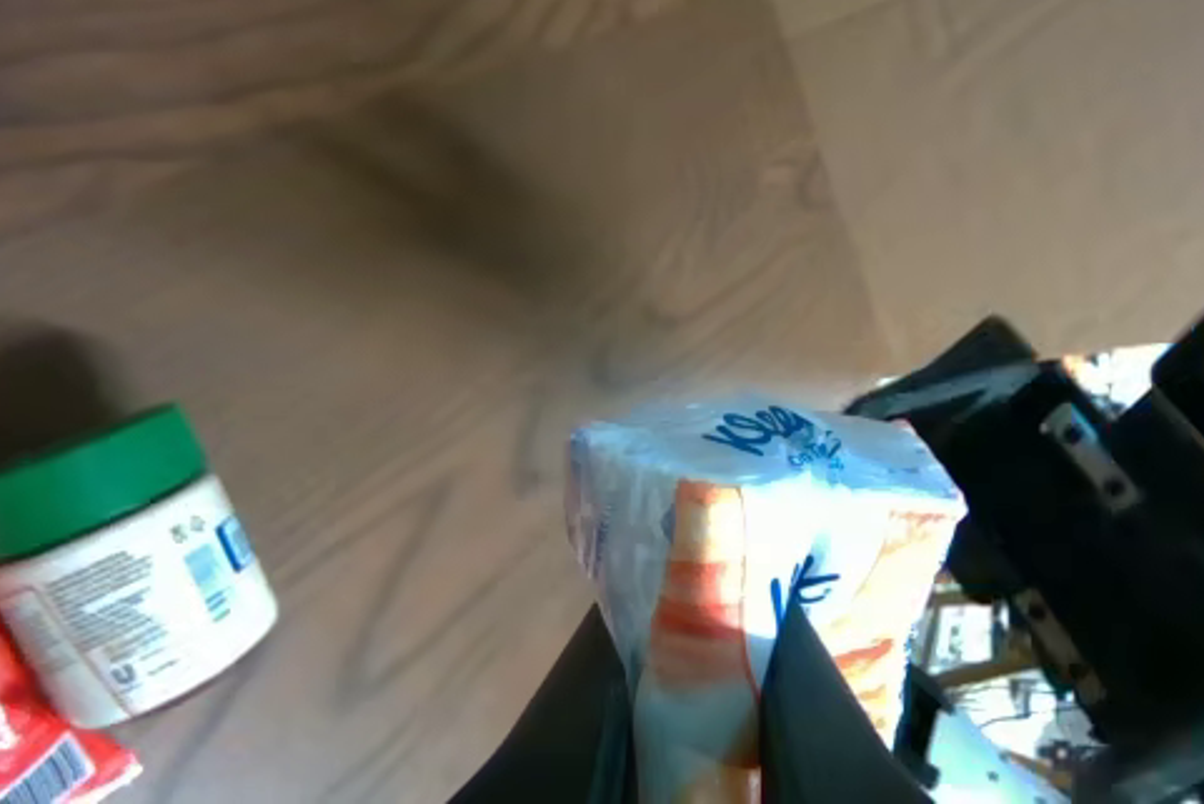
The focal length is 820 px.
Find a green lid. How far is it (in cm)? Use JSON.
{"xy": [96, 479], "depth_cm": 23.7}
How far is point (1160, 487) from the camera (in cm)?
23.2
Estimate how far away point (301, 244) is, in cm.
36.6
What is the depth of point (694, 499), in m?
0.071
